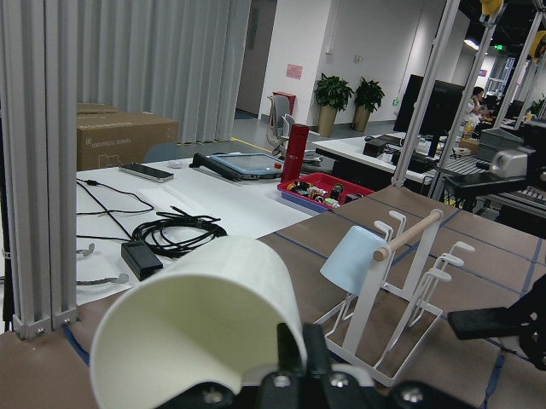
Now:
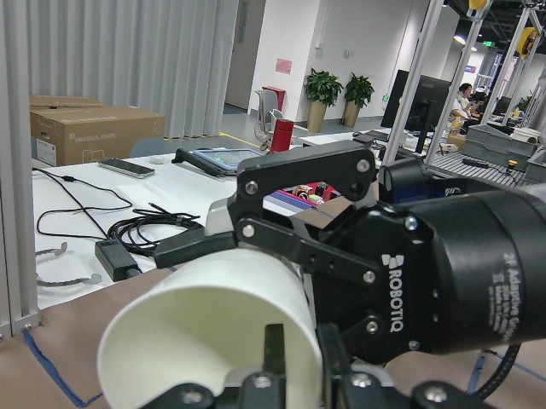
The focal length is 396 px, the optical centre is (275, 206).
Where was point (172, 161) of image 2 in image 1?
[190, 166]
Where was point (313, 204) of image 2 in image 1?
[329, 208]
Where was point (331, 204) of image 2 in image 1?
[348, 208]
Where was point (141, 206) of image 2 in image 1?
[162, 209]
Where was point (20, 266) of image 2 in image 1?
[62, 263]
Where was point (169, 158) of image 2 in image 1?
[187, 162]
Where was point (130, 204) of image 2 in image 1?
[151, 208]
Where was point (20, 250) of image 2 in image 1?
[62, 248]
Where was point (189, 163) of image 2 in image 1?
[206, 167]
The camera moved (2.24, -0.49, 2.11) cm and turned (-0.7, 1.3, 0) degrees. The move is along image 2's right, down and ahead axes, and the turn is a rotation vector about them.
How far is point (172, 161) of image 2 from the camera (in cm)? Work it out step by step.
Match in image 1: (190, 166)
Lens distortion: small
Corrected for the turn = (190, 166) rotated by (0.7, -1.3, 0) degrees = (180, 161)
Shift in x = 180 - 172 = 8 px, too small to triangulate
Depth by eye ≈ 141.5 cm
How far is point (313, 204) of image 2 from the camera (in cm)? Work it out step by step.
Match in image 1: (329, 208)
Lens distortion: small
Corrected for the turn = (329, 208) rotated by (0.7, -1.3, 0) degrees = (320, 203)
Shift in x = 320 - 313 = 7 px, too small to triangulate
Depth by eye ≈ 120.4 cm
